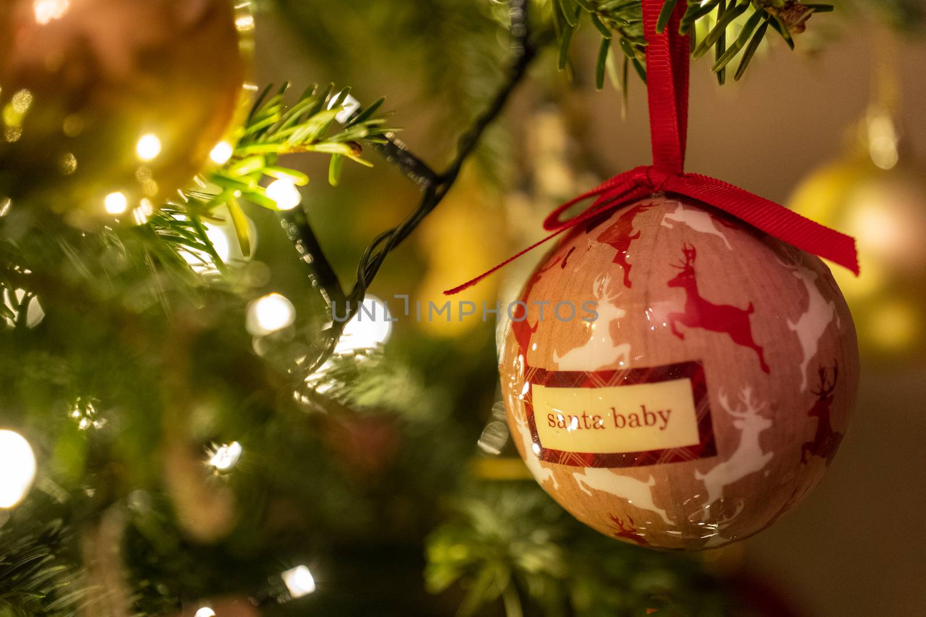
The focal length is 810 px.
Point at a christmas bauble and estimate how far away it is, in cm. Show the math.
Pixel: (678, 374)
Opposite edges: (503, 346), (850, 404)
Span in pixels = sqrt((850 - 503)**2 + (404 - 346)**2) = 352 px
Real span ~ 7.4 cm
Depth = focal length * real span / span in pixels = 810 * 7.4 / 352 = 17.0 cm
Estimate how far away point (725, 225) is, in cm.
17.7
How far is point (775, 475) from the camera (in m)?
0.17
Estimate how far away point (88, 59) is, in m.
0.15
